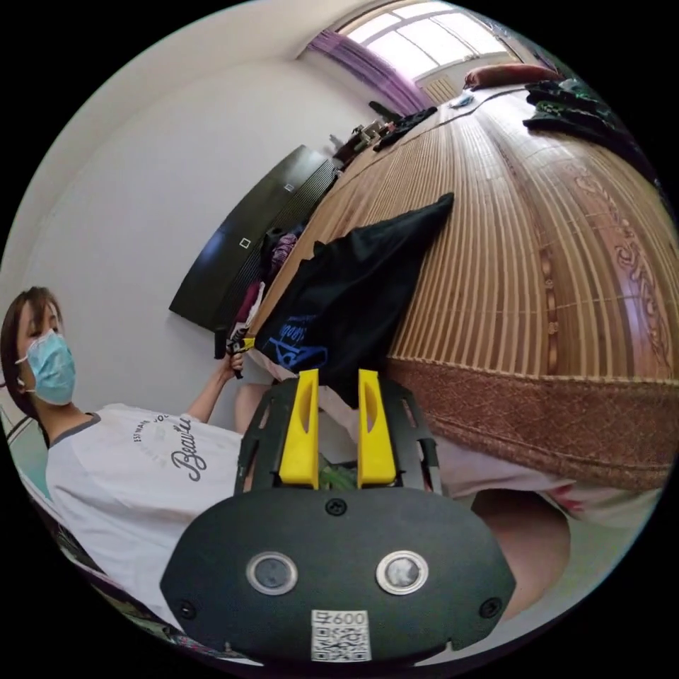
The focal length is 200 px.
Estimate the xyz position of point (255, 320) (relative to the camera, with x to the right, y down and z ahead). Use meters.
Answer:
(-0.497, -0.161, 1.165)

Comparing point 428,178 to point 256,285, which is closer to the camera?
point 428,178

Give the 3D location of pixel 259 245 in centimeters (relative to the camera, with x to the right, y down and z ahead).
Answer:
(-73.5, -96.2, 167.9)

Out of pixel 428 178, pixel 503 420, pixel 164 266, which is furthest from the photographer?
pixel 164 266

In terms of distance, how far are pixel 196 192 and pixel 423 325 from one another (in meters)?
2.35

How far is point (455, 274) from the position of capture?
242mm

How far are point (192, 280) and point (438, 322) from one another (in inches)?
73.94

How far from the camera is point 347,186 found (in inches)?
41.75

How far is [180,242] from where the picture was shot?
4.330 feet

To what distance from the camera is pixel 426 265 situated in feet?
0.98

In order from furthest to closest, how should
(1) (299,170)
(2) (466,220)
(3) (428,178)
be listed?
(1) (299,170)
(3) (428,178)
(2) (466,220)

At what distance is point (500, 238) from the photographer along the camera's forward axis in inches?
7.59

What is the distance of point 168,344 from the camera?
4.503 ft

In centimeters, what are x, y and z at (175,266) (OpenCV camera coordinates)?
(-142.3, -70.9, 132.7)

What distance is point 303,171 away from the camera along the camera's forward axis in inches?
71.16

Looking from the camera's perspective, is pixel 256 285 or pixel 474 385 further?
pixel 256 285

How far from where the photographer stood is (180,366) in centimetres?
144.2

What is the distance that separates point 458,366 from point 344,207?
3.282 ft

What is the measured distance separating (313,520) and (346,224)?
2.828ft

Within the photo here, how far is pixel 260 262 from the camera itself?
1.51 metres

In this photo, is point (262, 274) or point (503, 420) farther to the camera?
point (262, 274)

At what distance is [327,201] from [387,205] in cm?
98.6

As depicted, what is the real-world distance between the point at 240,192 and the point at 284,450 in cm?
238.2
